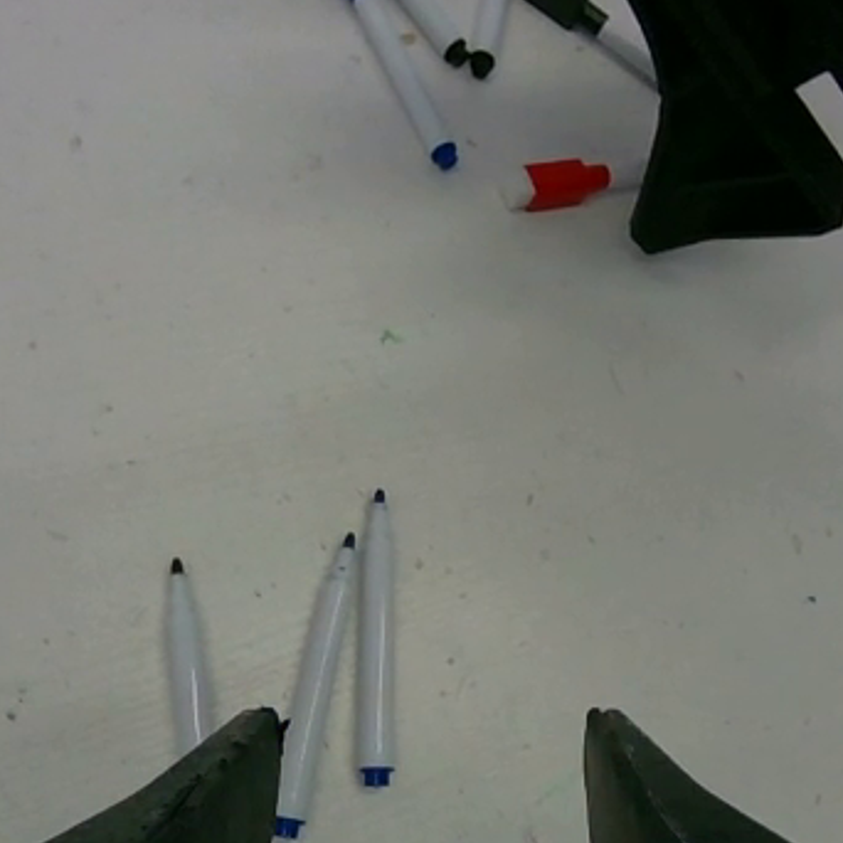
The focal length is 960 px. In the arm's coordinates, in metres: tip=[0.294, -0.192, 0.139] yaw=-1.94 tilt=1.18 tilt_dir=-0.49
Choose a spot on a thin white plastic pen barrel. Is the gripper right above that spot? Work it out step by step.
Thin white plastic pen barrel: at (191, 674)
Going straight down, the gripper lands at: (330, 794)
Error right in the image ≈ -0.040 m
Error up in the image ≈ 0.031 m
Image right, in the arm's axes = (cos(yaw), sin(yaw)) = (cos(-1.94), sin(-1.94)) = (-0.361, -0.933)
Image up, in the arm's axes = (-sin(yaw), cos(yaw)) = (0.933, -0.361)
Move = error right * image right + error up * image up = -0.040 * (-0.361, -0.933) + 0.031 * (0.933, -0.361) = (0.043, 0.026) m
Goal = tip + move = (0.294, -0.192) + (0.043, 0.026) = (0.337, -0.166) m
Distance to move = sqrt(0.043^2 + 0.026^2) = 0.050 m
Lined up (within 0.02 m)? 0.050 >= 0.02, so no
